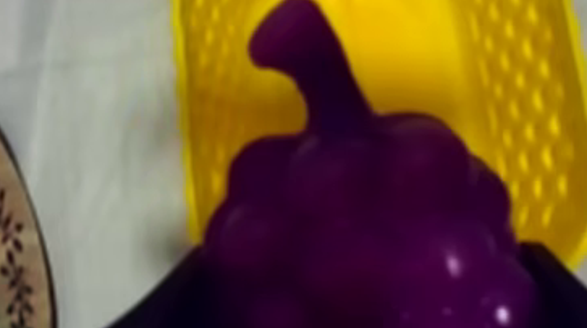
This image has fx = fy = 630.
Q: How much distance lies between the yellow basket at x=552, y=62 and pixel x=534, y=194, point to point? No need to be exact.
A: 7 centimetres
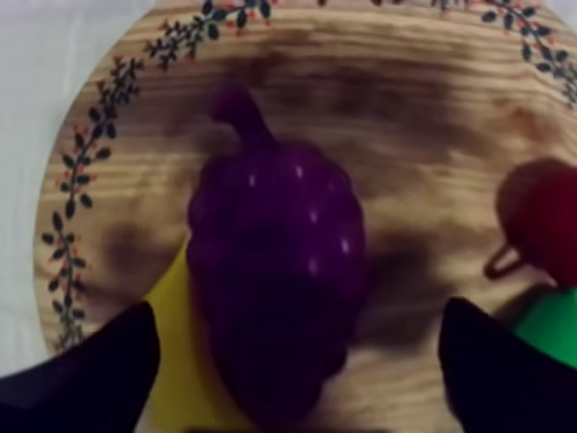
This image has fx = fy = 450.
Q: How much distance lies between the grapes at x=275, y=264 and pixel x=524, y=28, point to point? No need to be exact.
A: 15 centimetres
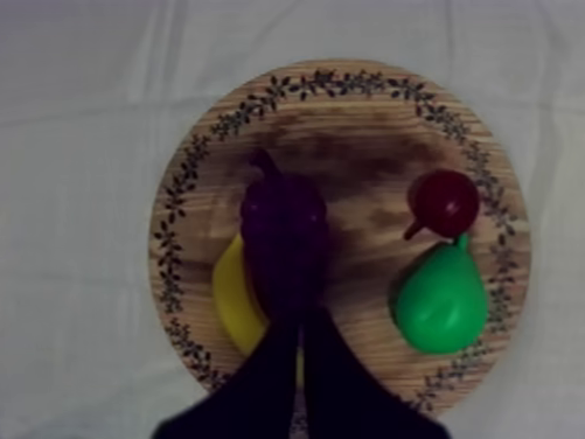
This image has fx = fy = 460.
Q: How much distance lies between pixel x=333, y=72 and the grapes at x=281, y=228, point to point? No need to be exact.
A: 13 centimetres
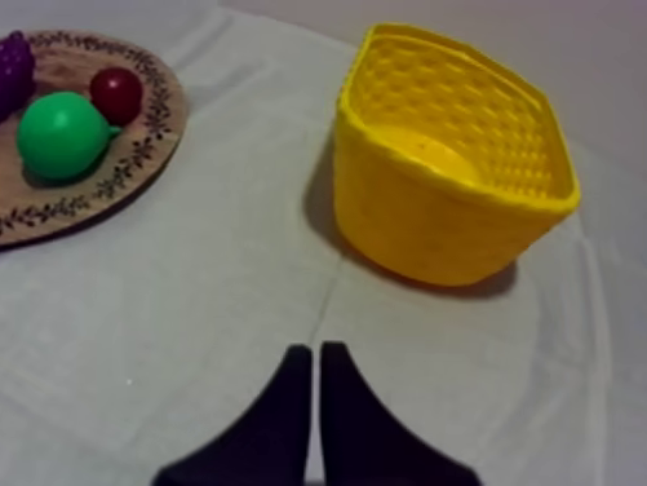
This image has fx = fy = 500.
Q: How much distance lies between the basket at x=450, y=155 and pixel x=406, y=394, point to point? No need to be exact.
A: 27 centimetres
